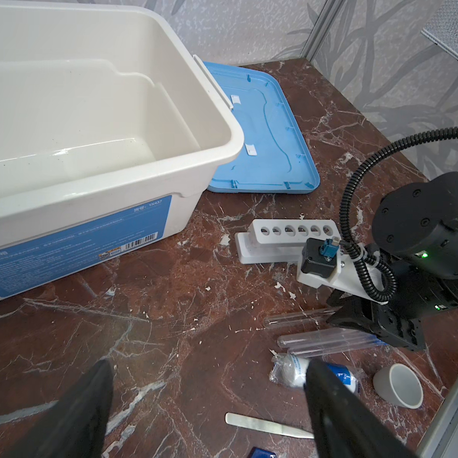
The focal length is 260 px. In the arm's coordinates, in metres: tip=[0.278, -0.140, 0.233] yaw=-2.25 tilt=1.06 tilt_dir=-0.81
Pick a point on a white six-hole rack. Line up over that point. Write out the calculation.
White six-hole rack: at (288, 232)
Going straight down, the gripper lands at: (159, 398)
Offset right in the picture ~ 0.165 m
Offset up in the picture ~ 0.191 m
Picture right, in the arm's axes = (cos(yaw), sin(yaw)) = (cos(-2.25), sin(-2.25)) = (-0.628, -0.778)
Picture up, in the arm's axes = (-sin(yaw), cos(yaw)) = (0.778, -0.628)
Move = offset right * picture right + offset up * picture up = 0.165 * (-0.628, -0.778) + 0.191 * (0.778, -0.628) = (0.045, -0.248) m
Target = tip + move = (0.278, -0.140) + (0.045, -0.248) = (0.323, -0.388) m
Length of the move = sqrt(0.045**2 + (-0.248)**2) = 0.252 m
Lined up before moving (within 0.02 m)? 0.252 >= 0.02, so no
